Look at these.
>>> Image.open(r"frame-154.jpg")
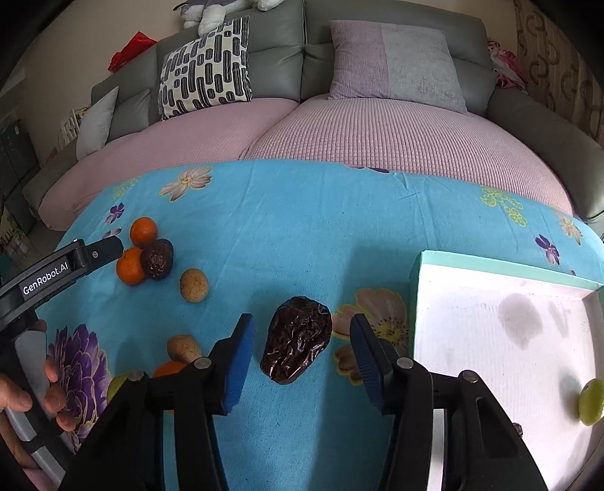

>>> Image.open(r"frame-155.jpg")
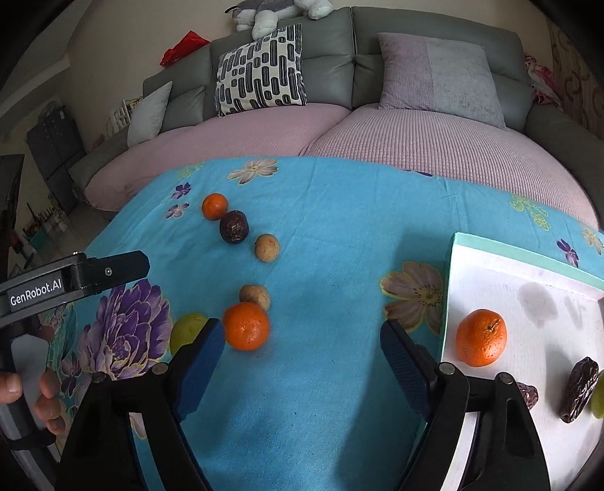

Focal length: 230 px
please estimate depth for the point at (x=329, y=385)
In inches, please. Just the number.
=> 5.3
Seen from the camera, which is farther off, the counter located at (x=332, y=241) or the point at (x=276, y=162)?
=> point at (x=276, y=162)
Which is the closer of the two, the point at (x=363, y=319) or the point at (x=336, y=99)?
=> point at (x=363, y=319)
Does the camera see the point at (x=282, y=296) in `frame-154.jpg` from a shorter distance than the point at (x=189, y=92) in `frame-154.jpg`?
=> yes
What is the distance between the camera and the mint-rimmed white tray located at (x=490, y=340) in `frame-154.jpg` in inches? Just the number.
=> 4.6
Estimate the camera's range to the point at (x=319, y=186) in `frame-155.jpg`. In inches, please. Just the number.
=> 11.1
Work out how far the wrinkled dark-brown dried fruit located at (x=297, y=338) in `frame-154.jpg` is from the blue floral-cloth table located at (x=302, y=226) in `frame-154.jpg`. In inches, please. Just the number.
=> 4.4
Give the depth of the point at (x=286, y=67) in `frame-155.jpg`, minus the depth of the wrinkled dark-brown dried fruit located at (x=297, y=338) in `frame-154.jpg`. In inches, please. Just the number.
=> 19.2
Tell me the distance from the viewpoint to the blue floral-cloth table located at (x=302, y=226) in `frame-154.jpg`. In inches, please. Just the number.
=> 8.2
